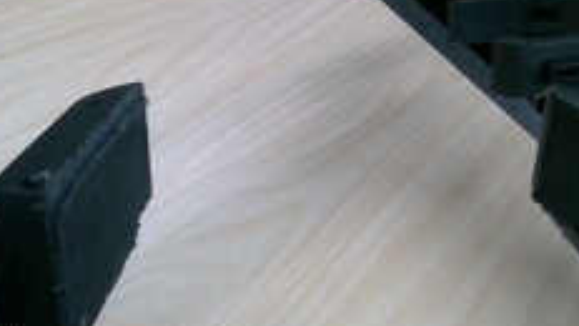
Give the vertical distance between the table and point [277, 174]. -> 0.0 inches
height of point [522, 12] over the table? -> 4.9 inches
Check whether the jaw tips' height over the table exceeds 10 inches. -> no
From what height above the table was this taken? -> 9.8 inches
